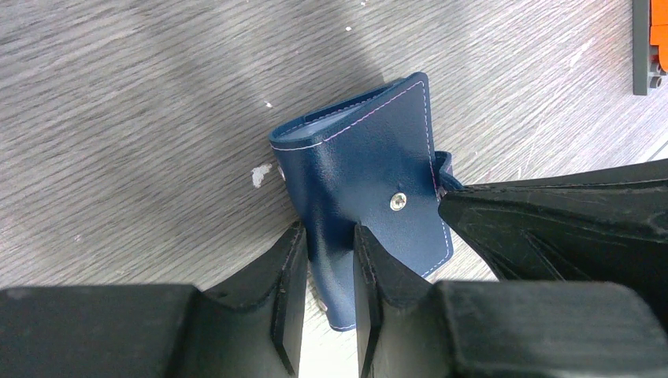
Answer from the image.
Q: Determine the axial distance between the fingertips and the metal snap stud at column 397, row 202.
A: 0.5 in.
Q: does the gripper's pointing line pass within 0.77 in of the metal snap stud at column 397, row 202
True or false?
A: False.
